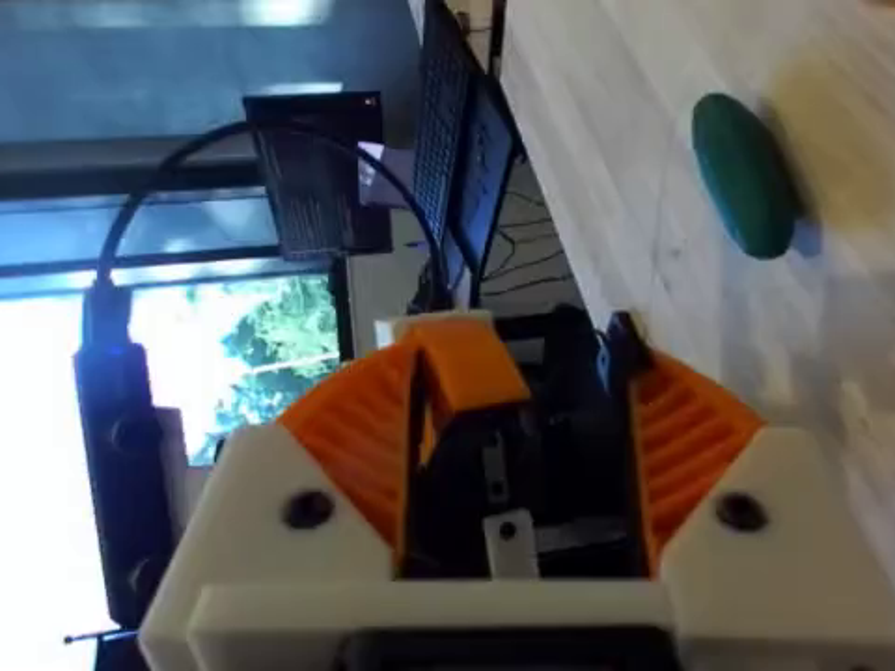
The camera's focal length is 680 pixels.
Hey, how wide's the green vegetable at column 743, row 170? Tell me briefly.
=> About 3.6 cm across.
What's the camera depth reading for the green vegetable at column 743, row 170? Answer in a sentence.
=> I'd estimate 29.5 cm.
